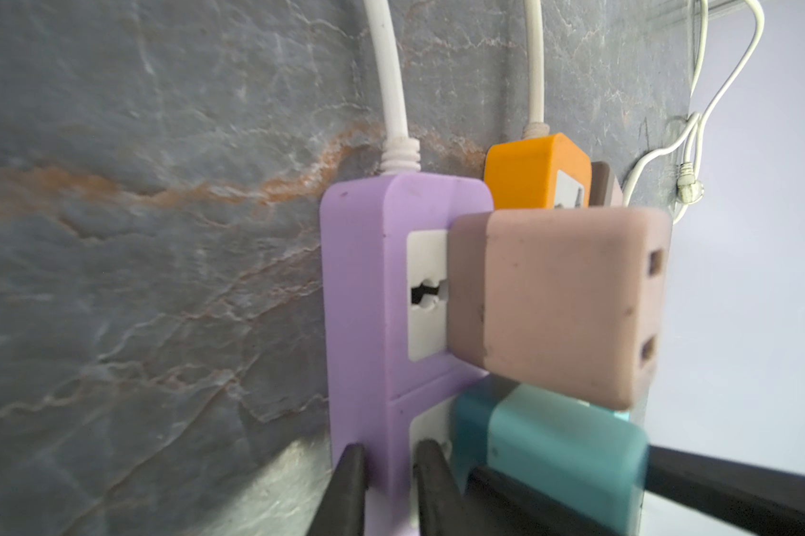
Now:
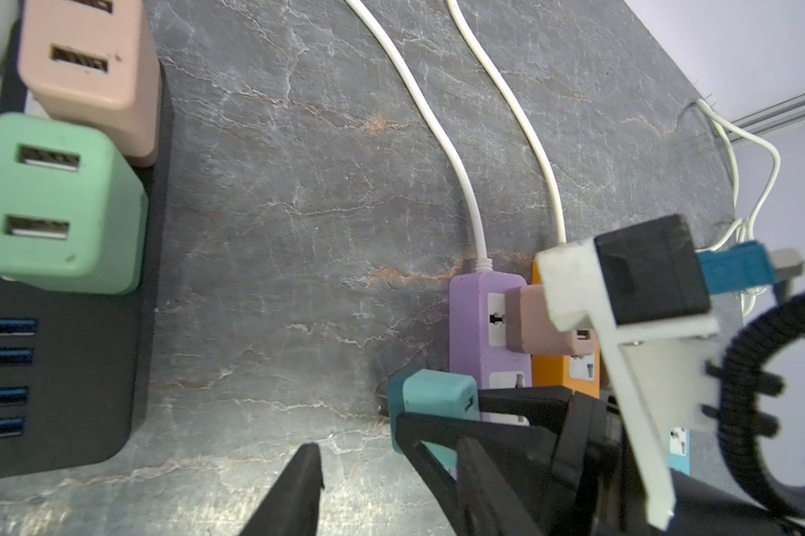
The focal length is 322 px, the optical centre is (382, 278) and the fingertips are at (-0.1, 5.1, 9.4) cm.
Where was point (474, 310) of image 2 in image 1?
[375, 284]
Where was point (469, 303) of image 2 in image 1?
[364, 265]
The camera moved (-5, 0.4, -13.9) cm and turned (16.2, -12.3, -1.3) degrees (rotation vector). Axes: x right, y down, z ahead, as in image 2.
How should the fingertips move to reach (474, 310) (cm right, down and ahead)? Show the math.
Match in image 1: (375, 284)
Lens distortion: small
Without the rotation = (375, 284) rotated by (-16.2, 12.3, 1.3) degrees = (445, 380)
Shift in y = 380 - 310 = 70 px
Pixels from centre = 380 - 278 = 102 px
Depth = (focal length · move down - pixels from centre · move ahead) / shift = (322 · 0.4 - 102 · (-13.9)) / 70 = (128.8 - (-1417.8)) / 70 = 1546.6 / 70 = 22.1 cm
Right of the camera = (x - centre x) · depth / focal length = (474 - 382) · 22.1 / 322 = 6.3 cm
Down from the camera = (y - centre y) · depth / focal length = (310 - 278) · 22.1 / 322 = 2.2 cm
From the fingertips = (right, down, depth) - fingertips = (6.3, 2.2, 22.1) - (-0.1, 5.1, 9.4) = (6.4, -2.9, 12.7) cm
Would the fingertips close on that exact spot? no
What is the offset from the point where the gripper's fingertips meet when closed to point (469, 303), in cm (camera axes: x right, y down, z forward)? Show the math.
Match in image 1: (364, 265)
Lens distortion: small
Without the rotation = (364, 265) rotated by (-16.2, 12.3, 1.3) degrees = (434, 359)
Shift in y = 359 - 303 = 56 px
Pixels from centre = 359 - 278 = 81 px
Depth = (focal length · move down - pixels from centre · move ahead) / shift = (322 · 0.4 - 81 · (-13.9)) / 56 = (128.8 - (-1125.9)) / 56 = 1254.7 / 56 = 22.4 cm
Right of the camera = (x - centre x) · depth / focal length = (469 - 382) · 22.4 / 322 = 6.1 cm
Down from the camera = (y - centre y) · depth / focal length = (303 - 278) · 22.4 / 322 = 1.7 cm
From the fingertips = (right, down, depth) - fingertips = (6.1, 1.7, 22.4) - (-0.1, 5.1, 9.4) = (6.2, -3.4, 13.0) cm
Would the fingertips close on that exact spot? no
